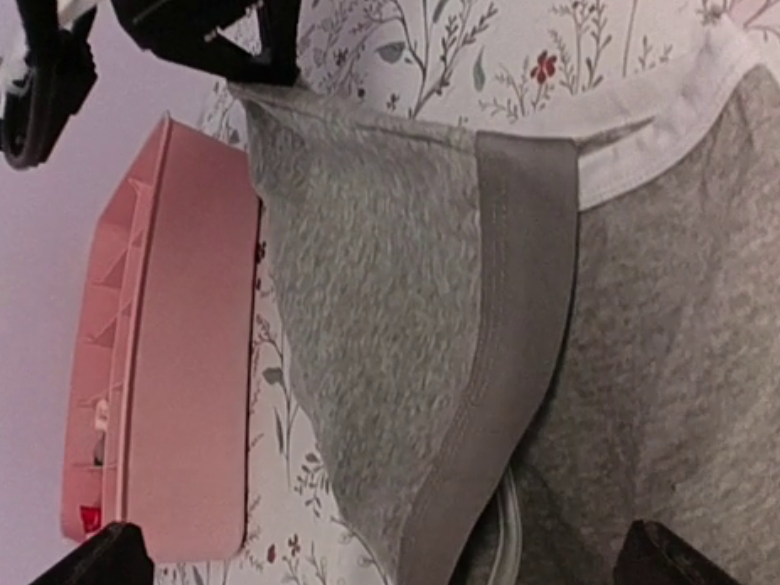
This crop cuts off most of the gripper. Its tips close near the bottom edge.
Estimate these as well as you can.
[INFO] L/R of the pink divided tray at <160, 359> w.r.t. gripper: left
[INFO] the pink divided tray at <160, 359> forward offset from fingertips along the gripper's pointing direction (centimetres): 20
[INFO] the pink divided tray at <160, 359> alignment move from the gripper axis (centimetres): left by 13, down by 9
